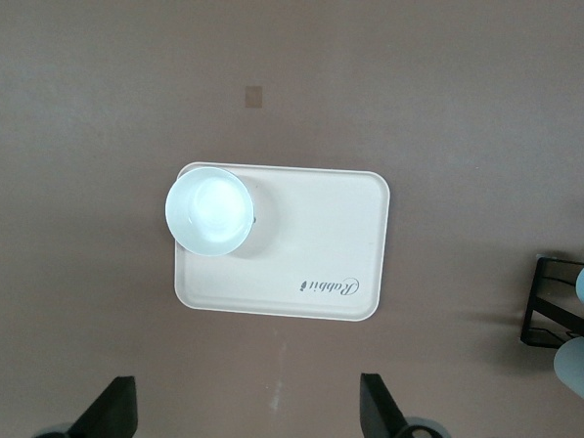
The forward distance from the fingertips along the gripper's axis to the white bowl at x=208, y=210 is 39 centimeters.
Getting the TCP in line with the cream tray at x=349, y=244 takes 12 centimeters to the right and 2 centimeters up.
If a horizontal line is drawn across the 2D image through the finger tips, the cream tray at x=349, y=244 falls above it.
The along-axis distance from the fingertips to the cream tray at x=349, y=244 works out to 39 centimeters.
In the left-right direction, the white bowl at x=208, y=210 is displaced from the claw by 8 centimeters to the left.
